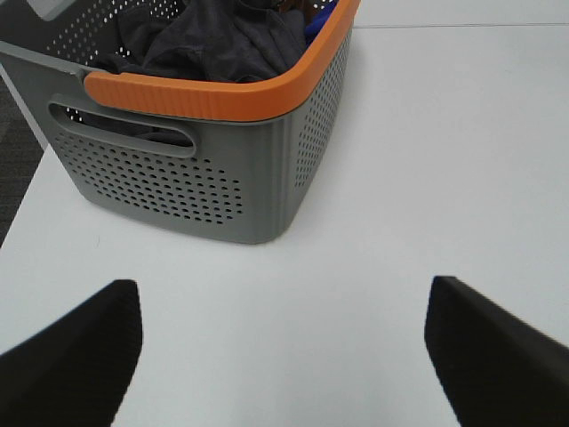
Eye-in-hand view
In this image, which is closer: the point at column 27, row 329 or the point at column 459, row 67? The point at column 27, row 329.
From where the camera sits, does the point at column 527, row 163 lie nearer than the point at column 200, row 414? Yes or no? No.
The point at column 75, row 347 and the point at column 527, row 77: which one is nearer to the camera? The point at column 75, row 347.
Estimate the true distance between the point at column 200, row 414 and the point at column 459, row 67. Roughly 21.5 in.
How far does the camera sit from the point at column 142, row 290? Roughly 15.7 in.
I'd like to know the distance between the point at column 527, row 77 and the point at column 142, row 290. Roughly 22.1 in.
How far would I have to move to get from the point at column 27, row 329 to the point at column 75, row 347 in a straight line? Roughly 13.8 in.
